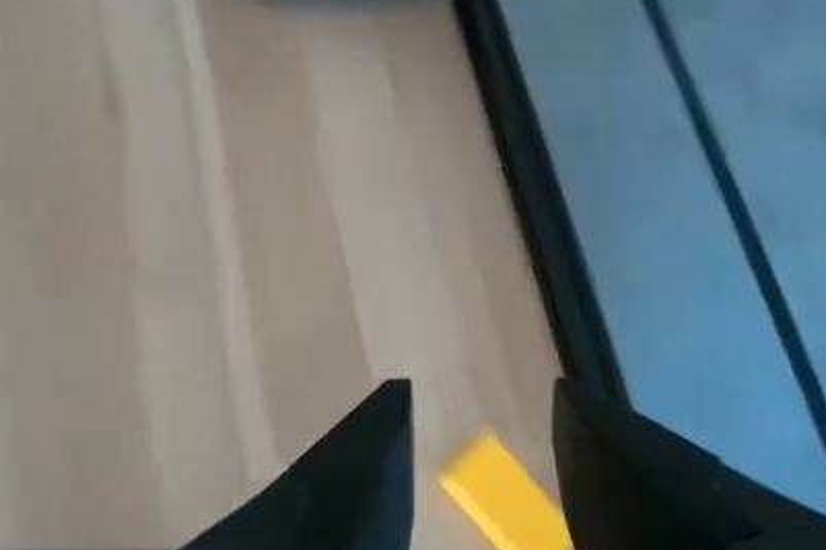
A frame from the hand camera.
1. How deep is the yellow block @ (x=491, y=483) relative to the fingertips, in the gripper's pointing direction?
14.9 centimeters
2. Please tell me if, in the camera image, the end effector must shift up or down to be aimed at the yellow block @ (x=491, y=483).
Down
